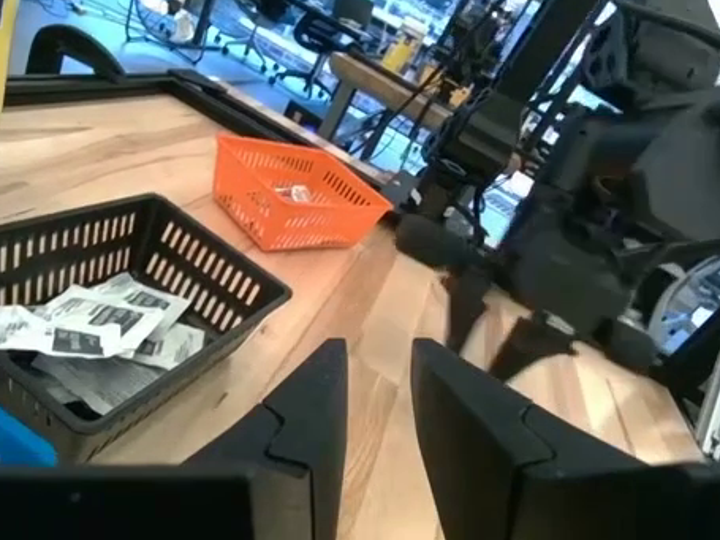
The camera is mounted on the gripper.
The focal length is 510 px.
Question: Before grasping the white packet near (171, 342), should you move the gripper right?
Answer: nope

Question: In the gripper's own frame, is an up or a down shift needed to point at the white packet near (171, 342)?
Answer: down

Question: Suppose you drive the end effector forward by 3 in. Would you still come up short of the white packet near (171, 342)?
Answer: yep

